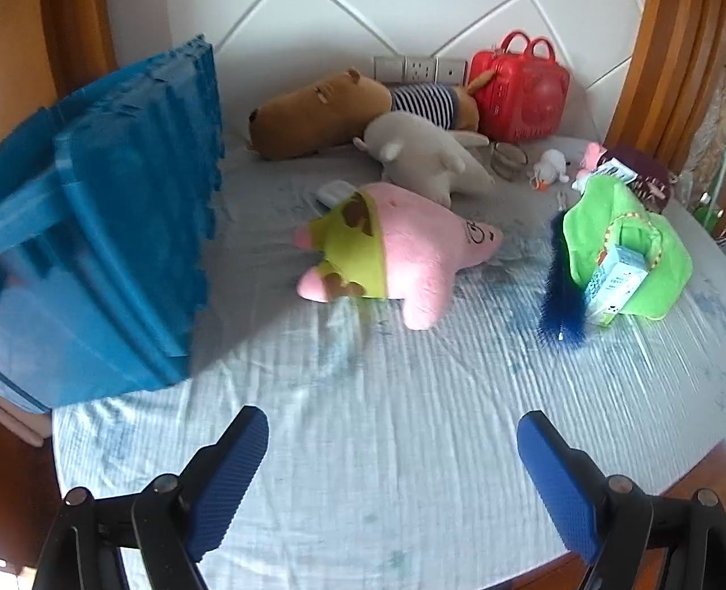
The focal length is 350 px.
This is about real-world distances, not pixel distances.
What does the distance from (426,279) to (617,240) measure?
292 mm

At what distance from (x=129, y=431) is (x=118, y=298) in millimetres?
199

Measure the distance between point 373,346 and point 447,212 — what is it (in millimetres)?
190

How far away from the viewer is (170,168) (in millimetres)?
274

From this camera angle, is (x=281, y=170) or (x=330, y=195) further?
(x=281, y=170)

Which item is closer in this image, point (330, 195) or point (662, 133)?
point (330, 195)

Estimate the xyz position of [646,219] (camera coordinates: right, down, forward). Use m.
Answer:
(0.406, -0.119, 0.374)

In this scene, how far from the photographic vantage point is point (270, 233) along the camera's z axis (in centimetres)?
53.7

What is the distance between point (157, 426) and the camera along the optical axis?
333mm

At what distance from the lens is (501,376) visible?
372 mm

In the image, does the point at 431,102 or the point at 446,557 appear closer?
the point at 446,557

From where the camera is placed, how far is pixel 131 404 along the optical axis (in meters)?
0.35

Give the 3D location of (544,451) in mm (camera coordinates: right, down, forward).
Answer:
(54, 46, 86)

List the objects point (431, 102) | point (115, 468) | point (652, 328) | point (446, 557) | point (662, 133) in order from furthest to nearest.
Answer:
point (662, 133)
point (431, 102)
point (652, 328)
point (115, 468)
point (446, 557)

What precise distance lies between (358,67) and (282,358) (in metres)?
0.74

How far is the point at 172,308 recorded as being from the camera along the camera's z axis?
0.27 metres

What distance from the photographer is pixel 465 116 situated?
0.68 meters

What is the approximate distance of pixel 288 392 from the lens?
0.37m

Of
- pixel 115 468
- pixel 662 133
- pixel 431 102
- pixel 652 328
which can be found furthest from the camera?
pixel 662 133

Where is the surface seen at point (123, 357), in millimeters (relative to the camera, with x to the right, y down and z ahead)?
(-248, 59, 292)

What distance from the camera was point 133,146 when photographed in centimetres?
20.0

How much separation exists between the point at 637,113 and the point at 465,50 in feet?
2.18

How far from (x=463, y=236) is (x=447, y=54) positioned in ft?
2.19
